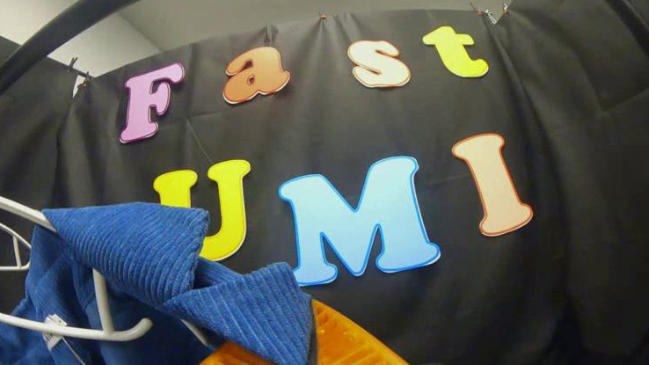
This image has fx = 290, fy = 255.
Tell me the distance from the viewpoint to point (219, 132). 87.2 cm
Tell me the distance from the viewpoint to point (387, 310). 64.4 cm
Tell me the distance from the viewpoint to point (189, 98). 90.5 cm
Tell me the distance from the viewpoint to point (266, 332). 9.3 cm
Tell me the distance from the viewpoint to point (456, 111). 79.5 cm
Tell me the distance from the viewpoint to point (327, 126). 83.5 cm
